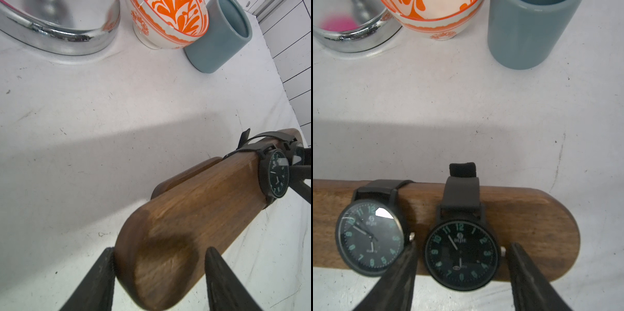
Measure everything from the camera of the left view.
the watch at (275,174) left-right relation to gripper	right
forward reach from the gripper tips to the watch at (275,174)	62 millimeters
